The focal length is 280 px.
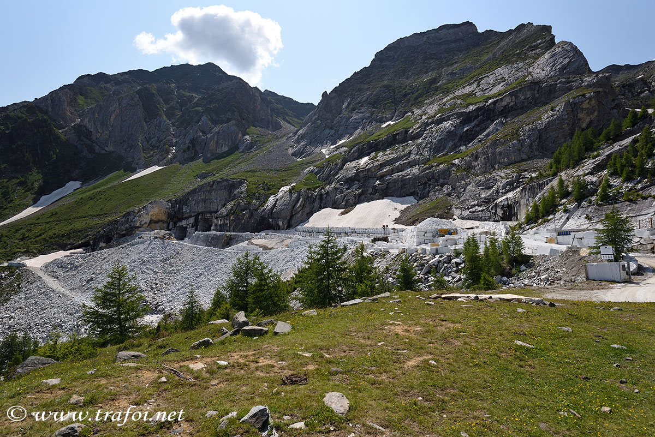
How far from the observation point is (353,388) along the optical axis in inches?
306

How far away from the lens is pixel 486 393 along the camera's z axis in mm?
7785

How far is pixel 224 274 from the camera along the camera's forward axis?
5050 centimetres

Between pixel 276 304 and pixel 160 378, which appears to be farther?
pixel 276 304

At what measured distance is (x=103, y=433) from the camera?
554cm

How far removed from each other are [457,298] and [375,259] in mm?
20704

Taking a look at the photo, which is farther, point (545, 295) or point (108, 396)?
point (545, 295)

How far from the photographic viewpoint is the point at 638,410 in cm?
684

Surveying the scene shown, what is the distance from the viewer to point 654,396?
739 cm

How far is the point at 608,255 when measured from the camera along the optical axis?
84.5ft

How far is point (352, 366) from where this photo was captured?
9.22 metres

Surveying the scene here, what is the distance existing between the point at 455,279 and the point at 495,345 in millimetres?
20516

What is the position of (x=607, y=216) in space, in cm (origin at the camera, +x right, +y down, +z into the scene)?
(2833, -22, 2861)

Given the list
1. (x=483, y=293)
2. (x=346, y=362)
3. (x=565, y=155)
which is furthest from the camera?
(x=565, y=155)

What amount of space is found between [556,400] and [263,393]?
771 centimetres

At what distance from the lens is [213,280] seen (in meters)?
50.7

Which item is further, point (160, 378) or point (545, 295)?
point (545, 295)

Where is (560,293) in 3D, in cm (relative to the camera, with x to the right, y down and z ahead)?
(1783, 576, 2162)

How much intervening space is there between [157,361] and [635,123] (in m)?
99.6

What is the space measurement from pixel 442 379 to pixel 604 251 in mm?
28210

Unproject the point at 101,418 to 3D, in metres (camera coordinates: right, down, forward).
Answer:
(-4.89, 4.34, 6.13)

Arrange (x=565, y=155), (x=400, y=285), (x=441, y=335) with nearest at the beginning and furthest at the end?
(x=441, y=335) → (x=400, y=285) → (x=565, y=155)

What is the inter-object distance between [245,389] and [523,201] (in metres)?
79.1
